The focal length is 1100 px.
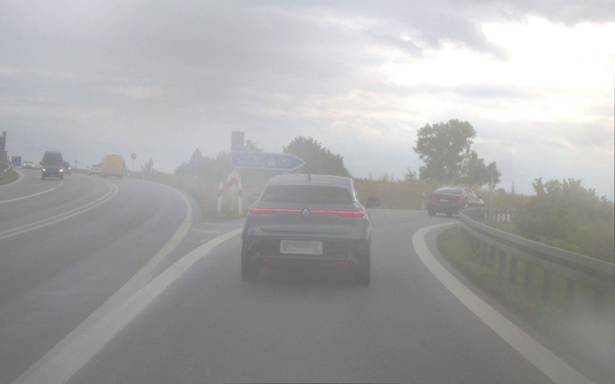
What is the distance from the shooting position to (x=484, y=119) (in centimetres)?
3616

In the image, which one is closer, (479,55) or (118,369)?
(118,369)

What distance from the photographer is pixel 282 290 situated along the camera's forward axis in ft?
45.1

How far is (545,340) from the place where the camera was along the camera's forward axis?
411 inches

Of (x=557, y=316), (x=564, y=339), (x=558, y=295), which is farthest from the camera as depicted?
(x=558, y=295)

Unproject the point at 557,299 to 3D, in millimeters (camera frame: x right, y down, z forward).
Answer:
(3190, 1392, 13866)

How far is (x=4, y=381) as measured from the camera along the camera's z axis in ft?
25.4

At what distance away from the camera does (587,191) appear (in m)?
38.1

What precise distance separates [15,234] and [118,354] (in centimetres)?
1576

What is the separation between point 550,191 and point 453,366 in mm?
30413

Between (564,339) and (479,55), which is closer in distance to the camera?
(564,339)

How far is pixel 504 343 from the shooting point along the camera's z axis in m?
10.1

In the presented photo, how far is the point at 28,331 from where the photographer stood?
9.99 meters

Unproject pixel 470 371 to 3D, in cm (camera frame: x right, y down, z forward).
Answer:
(130, 144, 865)

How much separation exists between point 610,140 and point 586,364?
2712 centimetres

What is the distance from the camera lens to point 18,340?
379 inches

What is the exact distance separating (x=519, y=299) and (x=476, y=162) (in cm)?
2235

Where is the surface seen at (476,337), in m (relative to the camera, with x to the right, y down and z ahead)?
(1.65, 1.43, 10.53)

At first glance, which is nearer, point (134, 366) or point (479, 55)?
point (134, 366)

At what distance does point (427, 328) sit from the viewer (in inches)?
432

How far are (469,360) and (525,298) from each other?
5420 mm

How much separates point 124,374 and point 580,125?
29.6 m

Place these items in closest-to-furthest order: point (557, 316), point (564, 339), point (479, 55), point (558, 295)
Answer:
point (564, 339), point (557, 316), point (558, 295), point (479, 55)
